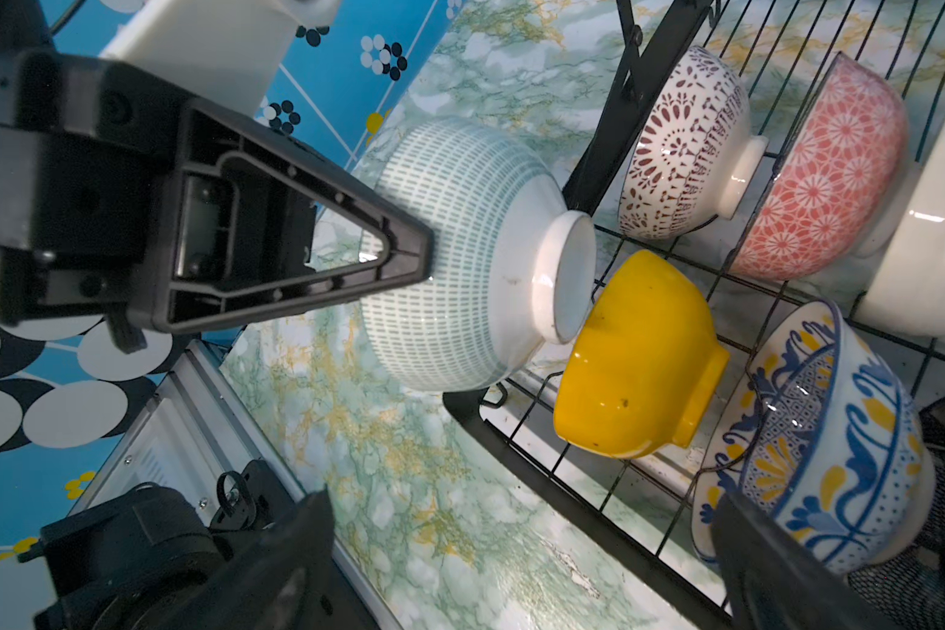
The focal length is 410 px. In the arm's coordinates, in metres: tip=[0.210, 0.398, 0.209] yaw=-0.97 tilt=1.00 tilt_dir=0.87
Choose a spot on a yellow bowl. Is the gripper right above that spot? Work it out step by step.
Yellow bowl: at (638, 355)
Where the gripper would land: (630, 513)
Error right in the image ~ 0.026 m
Error up in the image ~ 0.061 m
Image right, in the arm's axes = (cos(yaw), sin(yaw)) = (cos(-0.97), sin(-0.97)) = (0.565, -0.825)
Image up, in the arm's axes = (-sin(yaw), cos(yaw)) = (0.825, 0.565)
Move = error right * image right + error up * image up = 0.026 * (0.565, -0.825) + 0.061 * (0.825, 0.565) = (0.065, 0.013) m
Goal = tip + move = (0.210, 0.398) + (0.065, 0.013) = (0.275, 0.411) m
Distance to move = sqrt(0.065**2 + 0.013**2) = 0.066 m
Lined up (within 0.02 m)? 0.066 >= 0.02, so no
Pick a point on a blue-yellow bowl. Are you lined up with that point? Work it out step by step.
Blue-yellow bowl: at (820, 443)
Where the gripper would land: (630, 513)
Error right in the image ~ 0.080 m
Error up in the image ~ 0.020 m
Image right, in the arm's axes = (cos(yaw), sin(yaw)) = (cos(-0.97), sin(-0.97)) = (0.565, -0.825)
Image up, in the arm's axes = (-sin(yaw), cos(yaw)) = (0.825, 0.565)
Move = error right * image right + error up * image up = 0.080 * (0.565, -0.825) + 0.020 * (0.825, 0.565) = (0.062, -0.055) m
Goal = tip + move = (0.210, 0.398) + (0.062, -0.055) = (0.272, 0.343) m
Distance to move = sqrt(0.062**2 + (-0.055)**2) = 0.083 m
Lined up (within 0.02 m)? 0.083 >= 0.02, so no
